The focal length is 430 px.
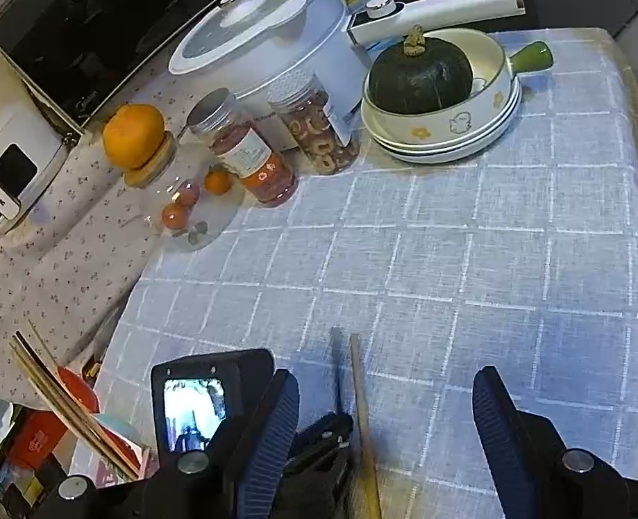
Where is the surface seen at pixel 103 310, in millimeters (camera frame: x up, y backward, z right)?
(-95, -764, -430)

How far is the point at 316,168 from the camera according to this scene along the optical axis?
496mm

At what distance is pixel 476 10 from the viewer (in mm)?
382

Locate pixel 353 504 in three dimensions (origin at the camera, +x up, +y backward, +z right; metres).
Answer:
(-0.188, -0.291, 0.021)

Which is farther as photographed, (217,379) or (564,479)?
(217,379)

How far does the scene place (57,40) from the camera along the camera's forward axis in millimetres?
483

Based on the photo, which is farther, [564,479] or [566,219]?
[566,219]

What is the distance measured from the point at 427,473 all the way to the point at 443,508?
0.099 feet

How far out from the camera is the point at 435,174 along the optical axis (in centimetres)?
41.4

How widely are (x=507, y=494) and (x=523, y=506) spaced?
10mm

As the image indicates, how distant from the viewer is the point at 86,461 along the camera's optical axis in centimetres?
47.0

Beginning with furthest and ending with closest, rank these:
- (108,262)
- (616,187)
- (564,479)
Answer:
1. (108,262)
2. (616,187)
3. (564,479)

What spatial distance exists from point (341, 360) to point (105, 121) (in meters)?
0.567

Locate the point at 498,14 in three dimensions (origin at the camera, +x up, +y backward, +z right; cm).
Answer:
(27.0, -37.8, 18.2)

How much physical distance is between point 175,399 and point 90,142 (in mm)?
587

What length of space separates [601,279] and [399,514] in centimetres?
23.8

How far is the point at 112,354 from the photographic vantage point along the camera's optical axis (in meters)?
0.539

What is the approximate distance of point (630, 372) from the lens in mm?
235

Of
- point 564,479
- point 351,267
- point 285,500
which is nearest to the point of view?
point 564,479

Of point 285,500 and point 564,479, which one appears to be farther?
point 285,500

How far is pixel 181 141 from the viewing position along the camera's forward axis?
1.662 feet

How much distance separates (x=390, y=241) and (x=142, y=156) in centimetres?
30.1

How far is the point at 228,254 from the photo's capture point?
51.0 cm
